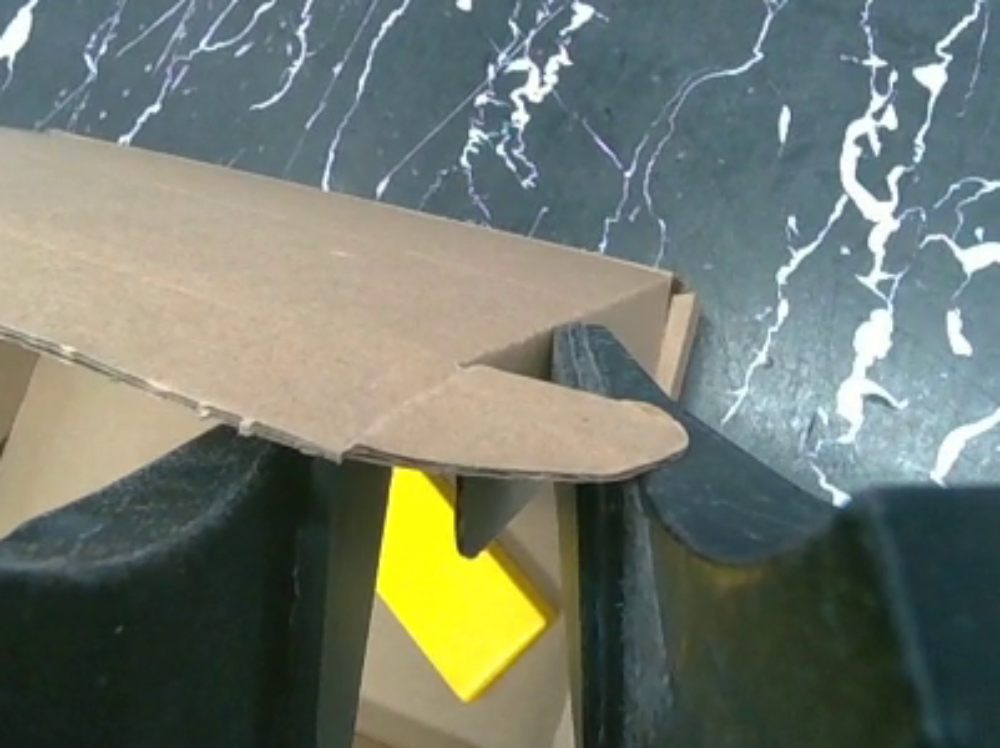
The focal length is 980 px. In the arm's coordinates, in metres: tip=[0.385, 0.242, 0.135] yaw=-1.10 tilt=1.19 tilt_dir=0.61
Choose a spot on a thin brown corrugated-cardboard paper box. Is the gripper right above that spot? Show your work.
Thin brown corrugated-cardboard paper box: pixel (138, 297)
Going straight down, the gripper lands at: (467, 341)
Offset right in the picture ≈ -0.023 m
Offset up in the picture ≈ -0.001 m
Picture right, in the arm's axes = (cos(yaw), sin(yaw)) = (cos(-1.10), sin(-1.10)) = (0.454, -0.891)
Picture up, in the arm's axes = (-sin(yaw), cos(yaw)) = (0.891, 0.454)
Move = offset right × picture right + offset up × picture up = -0.023 × (0.454, -0.891) + (-0.001) × (0.891, 0.454) = (-0.011, 0.020) m
New position = tip + move = (0.385, 0.242) + (-0.011, 0.020) = (0.374, 0.262) m
Length of the move = √((-0.011)² + 0.020²) = 0.023 m
Lined up (within 0.02 m)? 0.023 ≥ 0.02, so no
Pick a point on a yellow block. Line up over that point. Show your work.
Yellow block: pixel (472, 609)
Going straight down, the gripper lands at: (467, 341)
Offset right in the picture ≈ -0.033 m
Offset up in the picture ≈ -0.047 m
Picture right, in the arm's axes = (cos(yaw), sin(yaw)) = (cos(-1.10), sin(-1.10)) = (0.454, -0.891)
Picture up, in the arm's axes = (-sin(yaw), cos(yaw)) = (0.891, 0.454)
Move = offset right × picture right + offset up × picture up = -0.033 × (0.454, -0.891) + (-0.047) × (0.891, 0.454) = (-0.057, 0.008) m
New position = tip + move = (0.385, 0.242) + (-0.057, 0.008) = (0.328, 0.250) m
Length of the move = √((-0.057)² + 0.008²) = 0.058 m
Lined up to begin with (within 0.02 m)? 0.058 ≥ 0.02, so no
